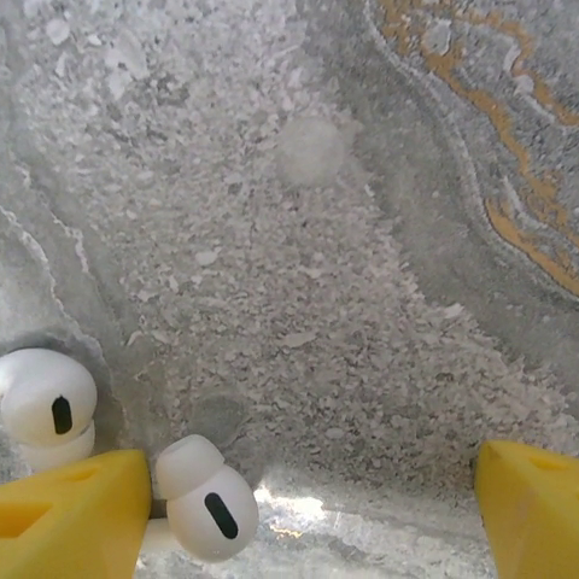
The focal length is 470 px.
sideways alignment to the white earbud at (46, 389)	left by 44 mm
